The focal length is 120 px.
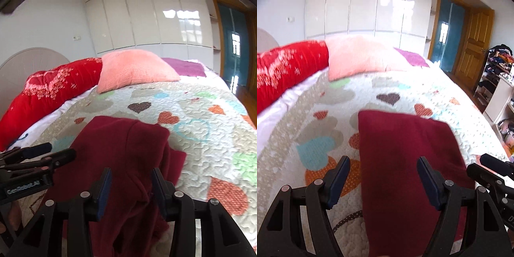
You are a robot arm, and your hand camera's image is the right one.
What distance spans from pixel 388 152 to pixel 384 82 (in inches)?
14.04

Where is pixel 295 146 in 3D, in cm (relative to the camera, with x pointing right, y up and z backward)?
(-20.4, -4.1, -21.9)

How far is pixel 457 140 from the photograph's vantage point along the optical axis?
28.3 cm

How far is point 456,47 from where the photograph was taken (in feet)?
7.387

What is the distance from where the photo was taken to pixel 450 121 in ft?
1.088

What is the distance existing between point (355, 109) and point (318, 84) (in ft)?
0.811

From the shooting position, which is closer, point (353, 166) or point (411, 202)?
point (411, 202)

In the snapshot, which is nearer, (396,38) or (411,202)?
(411,202)

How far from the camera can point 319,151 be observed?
22.2 cm

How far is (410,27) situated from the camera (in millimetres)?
1441

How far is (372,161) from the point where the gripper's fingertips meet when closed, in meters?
0.040

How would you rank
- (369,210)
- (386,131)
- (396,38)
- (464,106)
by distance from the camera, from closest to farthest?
1. (369,210)
2. (386,131)
3. (464,106)
4. (396,38)

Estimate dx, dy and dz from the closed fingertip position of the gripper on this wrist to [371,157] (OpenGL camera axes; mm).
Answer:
(-17, -6, -39)

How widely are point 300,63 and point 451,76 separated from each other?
3163 millimetres

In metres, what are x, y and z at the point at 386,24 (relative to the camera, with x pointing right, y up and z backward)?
(0.018, 1.641, -1.402)

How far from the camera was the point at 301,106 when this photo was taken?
31.8 centimetres

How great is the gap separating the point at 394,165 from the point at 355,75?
45.7 cm

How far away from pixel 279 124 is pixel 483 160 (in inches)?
18.32

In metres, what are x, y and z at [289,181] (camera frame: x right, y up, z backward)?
(-0.179, -0.099, -0.157)

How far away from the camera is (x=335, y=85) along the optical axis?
423 millimetres

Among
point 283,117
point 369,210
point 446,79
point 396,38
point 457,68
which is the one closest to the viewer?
point 369,210

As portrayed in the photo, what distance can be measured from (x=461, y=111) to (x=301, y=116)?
0.520 m

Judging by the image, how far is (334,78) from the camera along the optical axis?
1.437 feet

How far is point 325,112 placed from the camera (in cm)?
31.2

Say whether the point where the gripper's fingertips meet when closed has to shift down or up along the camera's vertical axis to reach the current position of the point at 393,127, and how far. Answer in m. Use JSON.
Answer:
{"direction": "up", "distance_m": 0.038}

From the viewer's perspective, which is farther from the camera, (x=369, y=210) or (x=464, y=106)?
(x=464, y=106)

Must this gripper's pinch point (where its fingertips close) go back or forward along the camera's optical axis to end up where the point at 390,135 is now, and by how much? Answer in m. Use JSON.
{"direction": "forward", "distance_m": 0.066}
